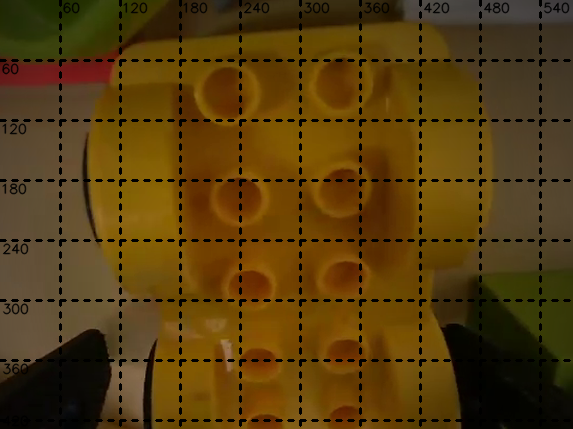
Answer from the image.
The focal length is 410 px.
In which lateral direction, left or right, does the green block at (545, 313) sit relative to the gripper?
Right.

